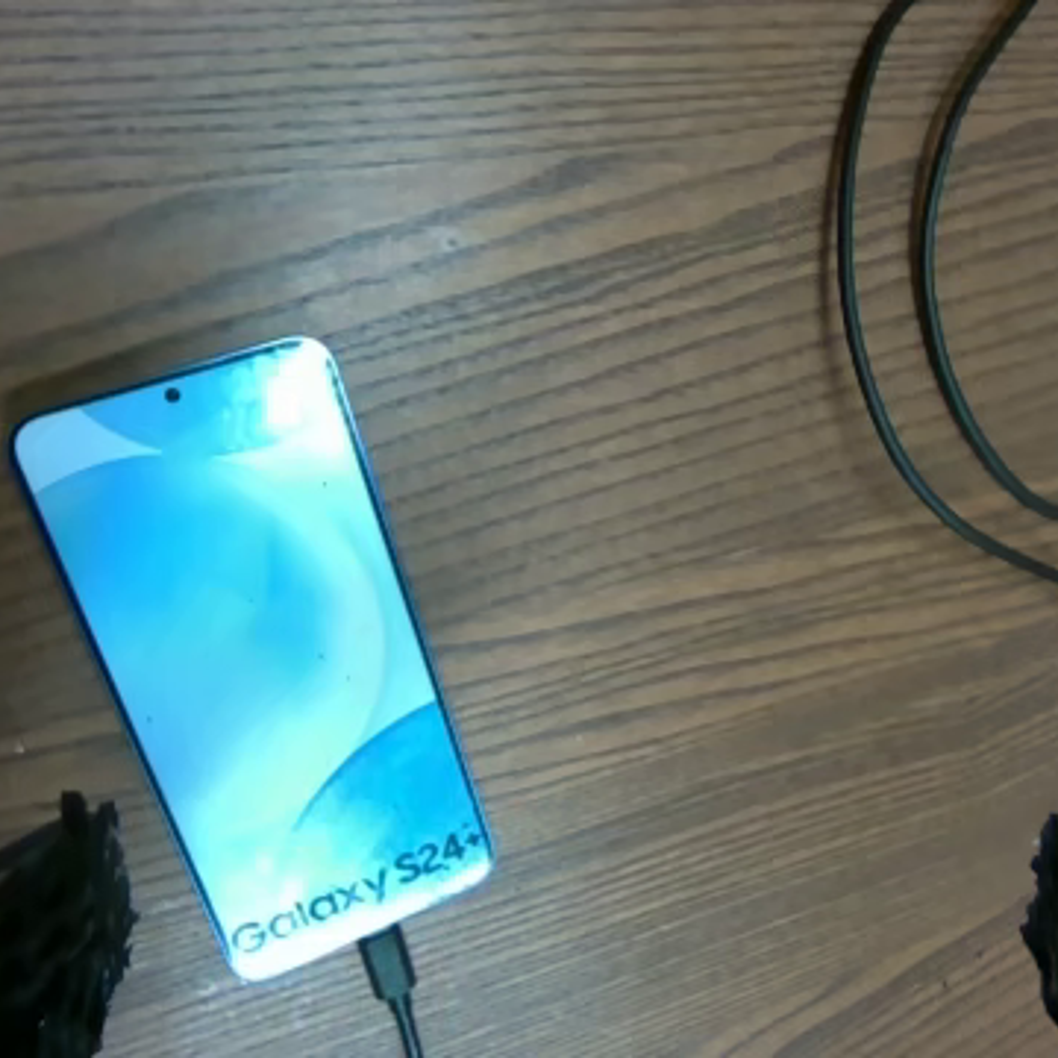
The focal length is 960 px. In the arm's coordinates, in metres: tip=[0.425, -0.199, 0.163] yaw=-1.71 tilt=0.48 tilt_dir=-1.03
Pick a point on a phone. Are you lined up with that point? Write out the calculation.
Phone: pixel (195, 474)
Where the gripper would land: (346, 569)
Offset right in the picture ≈ -0.035 m
Offset up in the picture ≈ 0.025 m
Picture right, in the arm's axes = (cos(yaw), sin(yaw)) = (cos(-1.71), sin(-1.71)) = (-0.139, -0.990)
Picture up, in the arm's axes = (-sin(yaw), cos(yaw)) = (0.990, -0.139)
Move = offset right * picture right + offset up * picture up = -0.035 * (-0.139, -0.990) + 0.025 * (0.990, -0.139) = (0.030, 0.031) m
Target = tip + move = (0.425, -0.199) + (0.030, 0.031) = (0.455, -0.168) m
Distance to move = sqrt(0.030^2 + 0.031^2) = 0.043 m
Lined up (within 0.02 m)? 0.043 >= 0.02, so no
